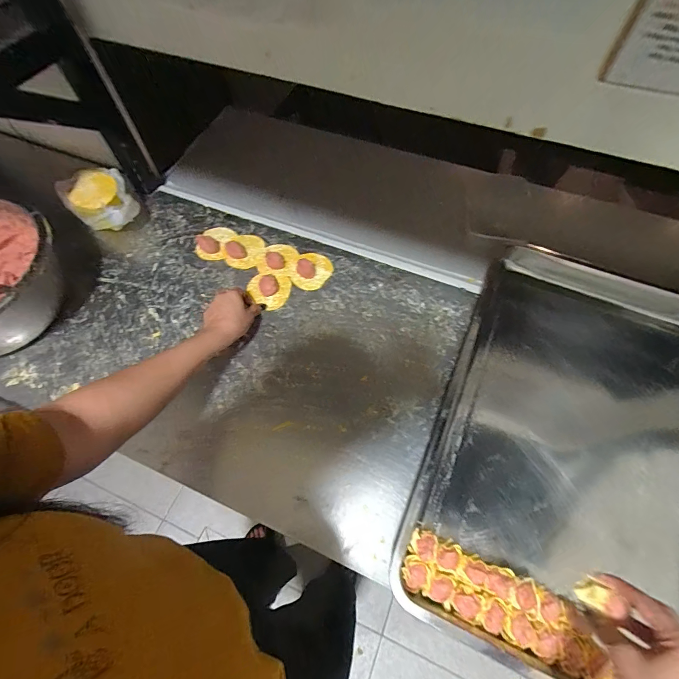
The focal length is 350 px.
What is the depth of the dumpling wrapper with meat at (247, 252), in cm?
69.1
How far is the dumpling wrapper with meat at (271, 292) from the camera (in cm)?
64.3
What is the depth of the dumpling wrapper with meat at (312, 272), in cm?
66.5
